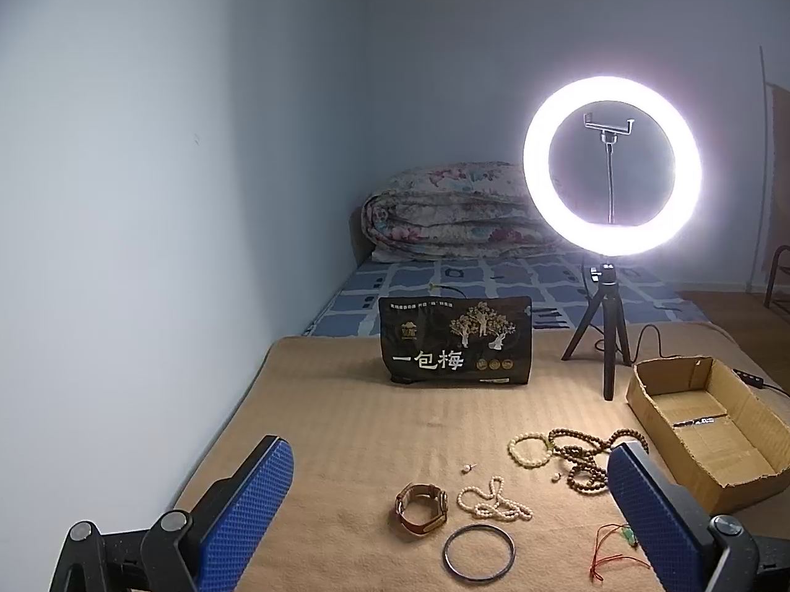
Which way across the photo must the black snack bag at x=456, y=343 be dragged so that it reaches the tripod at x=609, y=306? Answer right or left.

right

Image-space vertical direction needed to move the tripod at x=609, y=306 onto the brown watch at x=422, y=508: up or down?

down

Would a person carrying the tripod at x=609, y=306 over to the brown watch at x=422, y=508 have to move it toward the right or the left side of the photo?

left

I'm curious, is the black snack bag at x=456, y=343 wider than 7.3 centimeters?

yes

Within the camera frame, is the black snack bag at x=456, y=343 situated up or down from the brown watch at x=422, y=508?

up

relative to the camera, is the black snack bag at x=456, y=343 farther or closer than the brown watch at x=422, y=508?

farther

